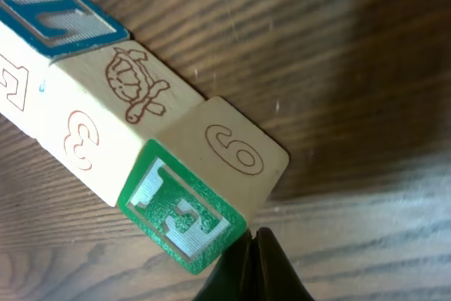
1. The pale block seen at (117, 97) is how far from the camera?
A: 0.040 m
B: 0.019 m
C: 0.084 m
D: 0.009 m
C
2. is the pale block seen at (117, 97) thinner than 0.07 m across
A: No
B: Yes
B
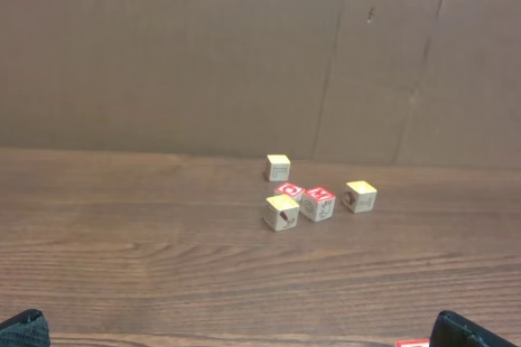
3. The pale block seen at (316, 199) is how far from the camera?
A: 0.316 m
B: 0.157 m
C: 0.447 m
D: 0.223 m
C
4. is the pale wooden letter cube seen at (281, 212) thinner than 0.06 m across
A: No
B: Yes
B
